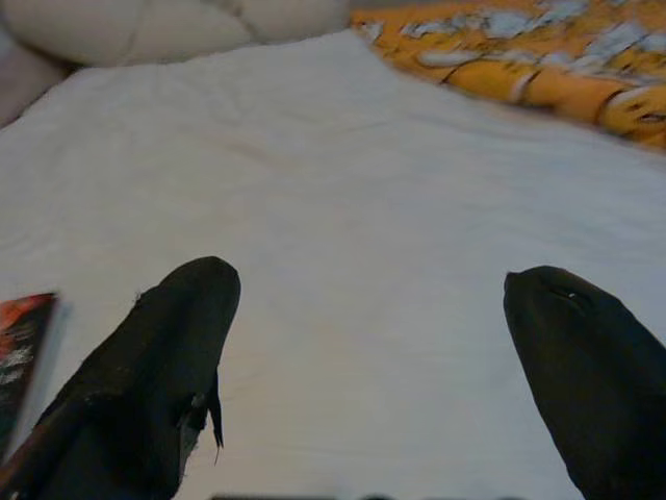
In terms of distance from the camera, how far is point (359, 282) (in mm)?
396

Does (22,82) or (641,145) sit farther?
(22,82)

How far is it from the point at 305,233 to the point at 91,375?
15.73 inches

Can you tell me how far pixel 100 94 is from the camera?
86.8 cm

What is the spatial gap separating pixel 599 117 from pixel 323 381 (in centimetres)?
50.1

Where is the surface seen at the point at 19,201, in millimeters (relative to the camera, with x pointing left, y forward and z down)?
(417, 561, -68)

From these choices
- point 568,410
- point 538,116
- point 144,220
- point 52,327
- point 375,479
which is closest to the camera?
point 568,410

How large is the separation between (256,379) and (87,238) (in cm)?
29.4

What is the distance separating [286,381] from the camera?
1.058 feet

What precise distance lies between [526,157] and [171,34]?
86.3cm

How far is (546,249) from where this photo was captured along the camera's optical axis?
1.348 feet

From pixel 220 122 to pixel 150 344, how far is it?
705mm

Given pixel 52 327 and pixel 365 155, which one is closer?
pixel 52 327

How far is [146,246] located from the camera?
18.25 inches

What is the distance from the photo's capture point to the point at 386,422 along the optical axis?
29.3 cm

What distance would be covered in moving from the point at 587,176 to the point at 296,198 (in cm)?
33.9

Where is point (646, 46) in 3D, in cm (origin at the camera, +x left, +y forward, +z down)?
(-55.2, 77.1, -37.1)

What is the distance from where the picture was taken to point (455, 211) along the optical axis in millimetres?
467

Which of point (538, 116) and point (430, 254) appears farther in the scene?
point (538, 116)

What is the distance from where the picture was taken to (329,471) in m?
0.272

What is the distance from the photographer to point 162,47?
39.21 inches

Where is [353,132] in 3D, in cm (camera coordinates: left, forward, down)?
(-2.3, 63.4, -17.7)

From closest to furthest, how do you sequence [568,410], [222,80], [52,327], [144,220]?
[568,410] < [52,327] < [144,220] < [222,80]
